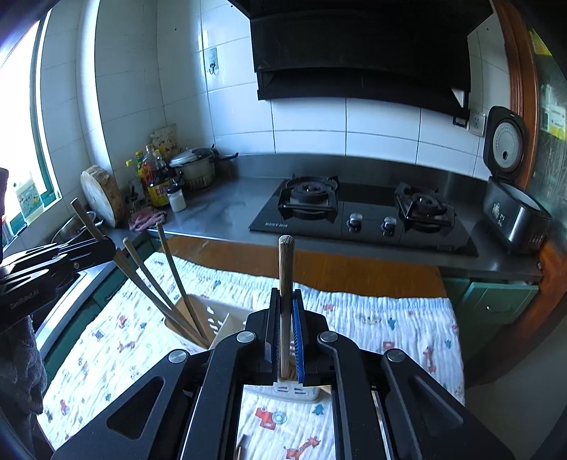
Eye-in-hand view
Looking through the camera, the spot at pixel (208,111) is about 91.7 cm away.
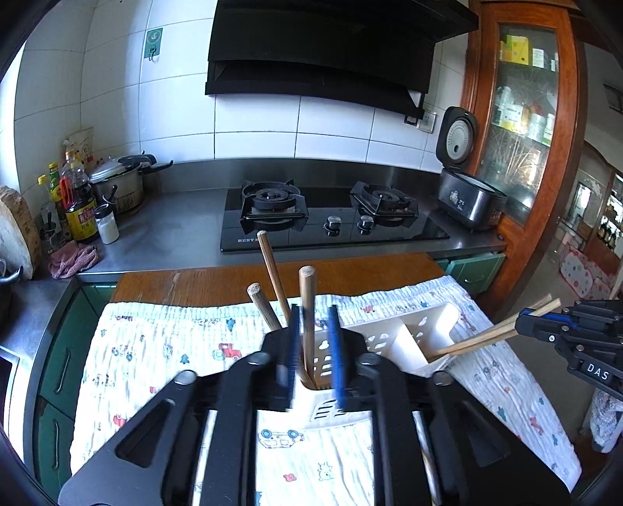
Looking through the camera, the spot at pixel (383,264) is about 56.0 cm away.
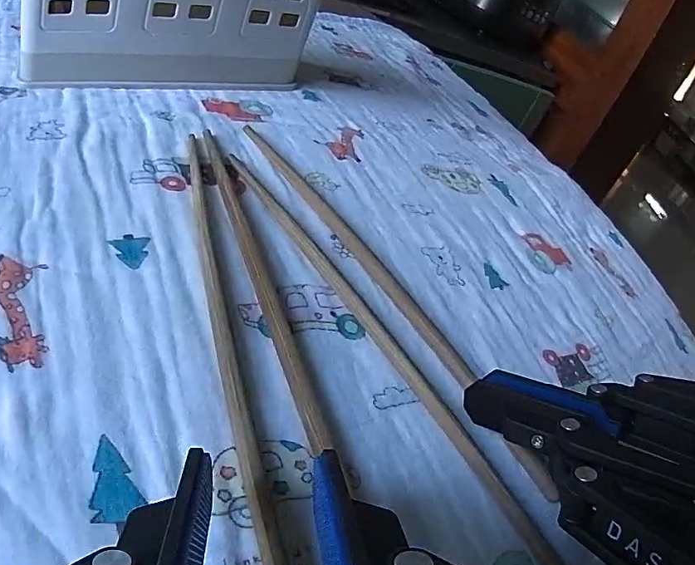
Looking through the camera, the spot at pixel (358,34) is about 52.1 cm away.
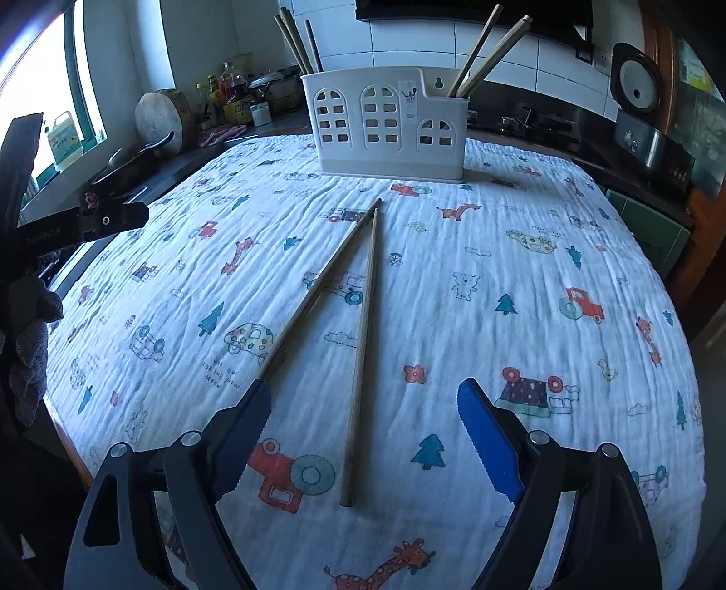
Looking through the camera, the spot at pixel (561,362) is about 14.0 cm away.
